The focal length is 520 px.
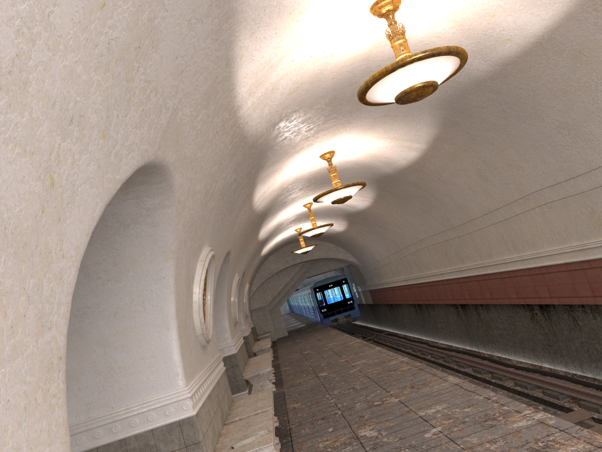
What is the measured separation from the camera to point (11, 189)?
171cm

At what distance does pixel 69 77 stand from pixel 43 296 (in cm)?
83

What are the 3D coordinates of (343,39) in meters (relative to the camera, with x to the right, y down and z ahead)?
(0.41, -1.83, 5.12)

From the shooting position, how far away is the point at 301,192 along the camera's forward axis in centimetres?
1230

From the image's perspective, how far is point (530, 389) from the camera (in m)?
9.08

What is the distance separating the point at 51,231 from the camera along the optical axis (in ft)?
6.72

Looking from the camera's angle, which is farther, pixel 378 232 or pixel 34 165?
pixel 378 232

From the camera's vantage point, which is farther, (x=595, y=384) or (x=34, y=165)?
(x=595, y=384)

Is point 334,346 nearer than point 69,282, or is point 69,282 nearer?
point 69,282

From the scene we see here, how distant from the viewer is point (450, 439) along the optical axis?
4973 millimetres

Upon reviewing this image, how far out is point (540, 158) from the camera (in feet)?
24.4

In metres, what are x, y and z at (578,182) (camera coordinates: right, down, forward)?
(3.79, -0.59, 7.13)

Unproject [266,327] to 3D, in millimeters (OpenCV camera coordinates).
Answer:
(-1657, 4805, 24702)

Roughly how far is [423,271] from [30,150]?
47.4 ft

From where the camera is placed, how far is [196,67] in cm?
330

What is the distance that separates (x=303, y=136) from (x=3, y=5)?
6357mm

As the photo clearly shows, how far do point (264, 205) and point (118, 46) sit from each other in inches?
324

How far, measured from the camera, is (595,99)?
584 centimetres

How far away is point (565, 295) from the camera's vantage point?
27.9ft

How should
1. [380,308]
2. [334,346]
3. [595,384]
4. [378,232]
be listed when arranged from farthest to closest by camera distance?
1. [380,308]
2. [378,232]
3. [334,346]
4. [595,384]

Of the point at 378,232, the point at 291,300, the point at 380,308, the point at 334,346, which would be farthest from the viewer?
the point at 291,300

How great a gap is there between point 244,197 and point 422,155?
359 centimetres

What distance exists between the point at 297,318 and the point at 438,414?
3440cm
